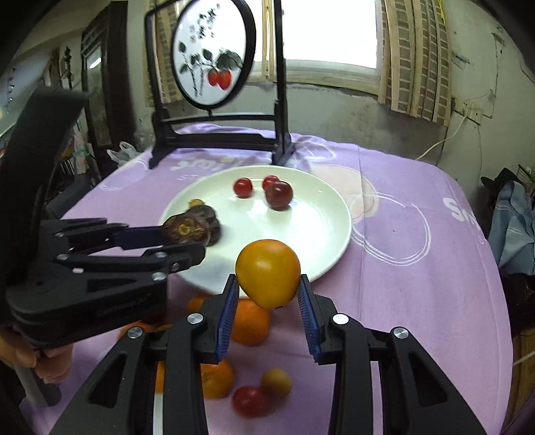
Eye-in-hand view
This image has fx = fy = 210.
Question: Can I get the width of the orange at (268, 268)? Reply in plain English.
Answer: Just about 37 mm.

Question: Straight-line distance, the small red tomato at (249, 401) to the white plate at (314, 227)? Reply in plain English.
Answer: approx 220 mm

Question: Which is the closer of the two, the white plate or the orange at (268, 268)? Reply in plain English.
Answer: That's the orange.

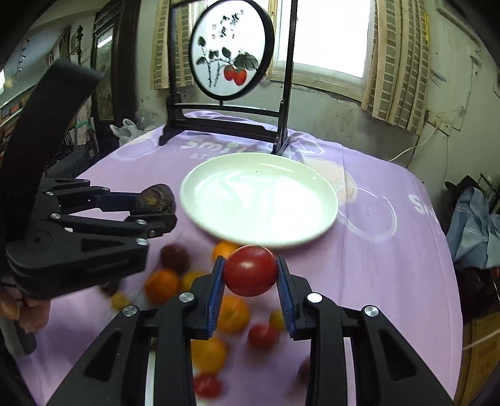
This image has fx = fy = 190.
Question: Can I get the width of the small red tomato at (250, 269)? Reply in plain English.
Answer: Just about 31 mm.

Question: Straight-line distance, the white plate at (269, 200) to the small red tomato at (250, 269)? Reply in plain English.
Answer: approx 240 mm

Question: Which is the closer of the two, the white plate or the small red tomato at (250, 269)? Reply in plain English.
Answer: That's the small red tomato.

